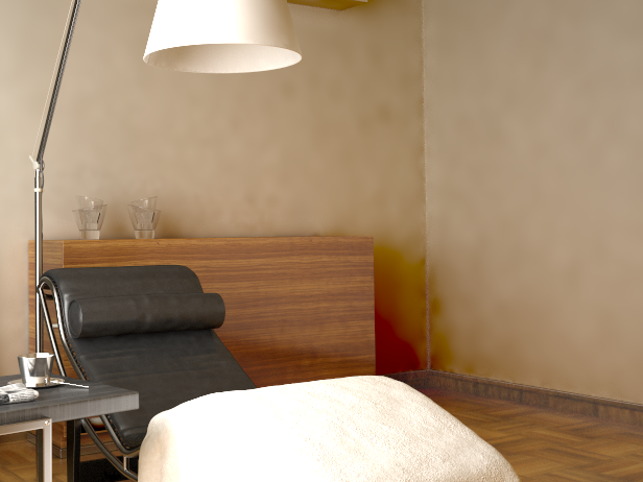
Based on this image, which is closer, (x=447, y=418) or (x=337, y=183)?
(x=447, y=418)

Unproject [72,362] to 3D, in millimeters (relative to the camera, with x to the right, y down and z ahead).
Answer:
(-827, 405, 3023)

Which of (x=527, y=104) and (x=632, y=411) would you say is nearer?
(x=632, y=411)

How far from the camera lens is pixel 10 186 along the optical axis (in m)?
4.04

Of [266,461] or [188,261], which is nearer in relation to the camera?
[266,461]

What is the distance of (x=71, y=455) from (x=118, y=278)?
2.13ft

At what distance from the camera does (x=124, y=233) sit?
4.39 metres

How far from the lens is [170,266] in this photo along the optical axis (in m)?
3.49

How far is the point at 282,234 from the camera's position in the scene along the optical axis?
495 centimetres

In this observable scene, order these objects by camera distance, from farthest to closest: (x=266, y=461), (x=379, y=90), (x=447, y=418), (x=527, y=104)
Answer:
1. (x=379, y=90)
2. (x=527, y=104)
3. (x=447, y=418)
4. (x=266, y=461)

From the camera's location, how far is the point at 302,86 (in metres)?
5.03

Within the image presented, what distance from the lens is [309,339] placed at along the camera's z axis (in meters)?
4.51

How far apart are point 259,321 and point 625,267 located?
1.76 m

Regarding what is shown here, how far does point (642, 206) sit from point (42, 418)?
3221 millimetres

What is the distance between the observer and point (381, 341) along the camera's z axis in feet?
17.6

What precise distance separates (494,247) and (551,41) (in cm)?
114

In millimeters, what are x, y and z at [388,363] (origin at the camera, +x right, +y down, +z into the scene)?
(382, 704, 5398)

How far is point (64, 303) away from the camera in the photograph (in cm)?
312

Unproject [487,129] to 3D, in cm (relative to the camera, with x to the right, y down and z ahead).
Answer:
(92, -62, 518)

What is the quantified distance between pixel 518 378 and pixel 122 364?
2.66 metres

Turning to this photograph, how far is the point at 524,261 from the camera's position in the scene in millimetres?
5003

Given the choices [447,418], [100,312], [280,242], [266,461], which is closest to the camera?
[266,461]

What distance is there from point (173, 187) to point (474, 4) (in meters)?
2.04
